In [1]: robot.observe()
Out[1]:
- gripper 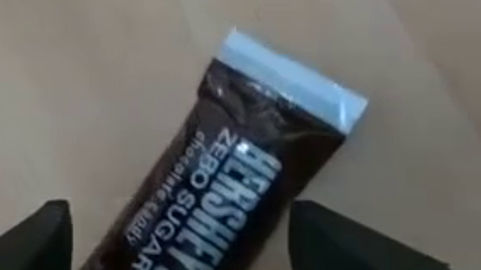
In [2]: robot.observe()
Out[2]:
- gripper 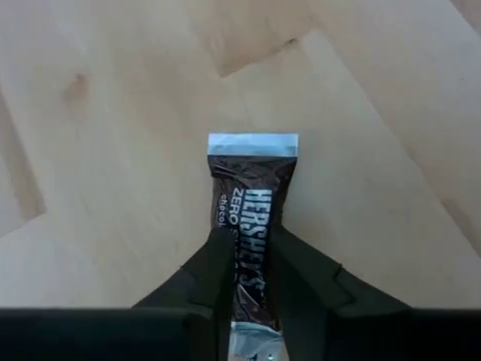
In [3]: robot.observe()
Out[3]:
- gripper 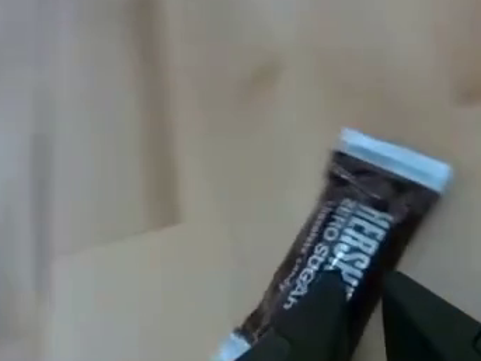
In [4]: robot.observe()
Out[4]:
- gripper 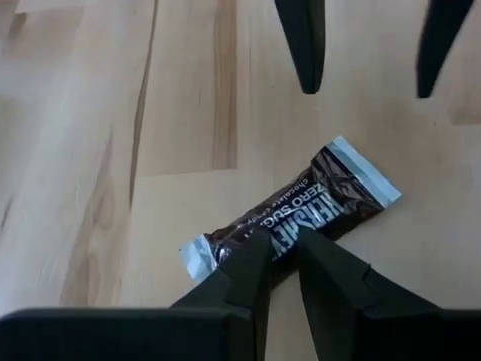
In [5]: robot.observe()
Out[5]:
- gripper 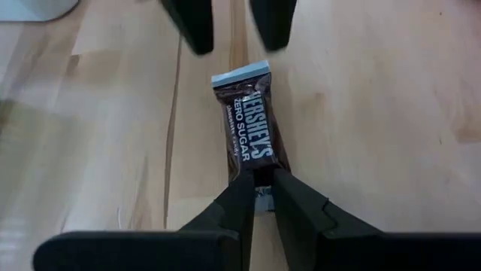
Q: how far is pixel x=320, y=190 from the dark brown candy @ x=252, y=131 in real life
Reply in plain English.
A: Best guess: 0.036 metres.
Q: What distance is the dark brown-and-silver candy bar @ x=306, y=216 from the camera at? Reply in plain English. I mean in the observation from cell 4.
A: Close to 0.113 metres.
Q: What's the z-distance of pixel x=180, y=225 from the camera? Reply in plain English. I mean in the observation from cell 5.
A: 0.095 metres, roughly.
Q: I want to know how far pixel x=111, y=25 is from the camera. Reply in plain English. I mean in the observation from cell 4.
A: Depth: 0.178 metres.
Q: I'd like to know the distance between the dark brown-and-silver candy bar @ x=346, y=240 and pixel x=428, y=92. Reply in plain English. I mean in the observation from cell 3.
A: It's about 0.054 metres.
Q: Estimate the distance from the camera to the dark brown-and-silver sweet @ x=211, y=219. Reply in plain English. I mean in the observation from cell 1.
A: The depth is 0.110 metres.
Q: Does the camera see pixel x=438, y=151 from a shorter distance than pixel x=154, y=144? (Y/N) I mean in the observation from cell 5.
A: Y
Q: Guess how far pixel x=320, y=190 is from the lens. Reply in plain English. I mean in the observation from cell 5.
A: About 0.094 metres.
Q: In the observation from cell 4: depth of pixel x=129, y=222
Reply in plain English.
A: The depth is 0.130 metres.
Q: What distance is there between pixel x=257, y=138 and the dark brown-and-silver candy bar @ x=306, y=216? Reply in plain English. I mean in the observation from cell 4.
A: About 0.042 metres.
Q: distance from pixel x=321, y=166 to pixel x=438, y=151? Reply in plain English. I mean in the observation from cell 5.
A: Estimated: 0.044 metres.
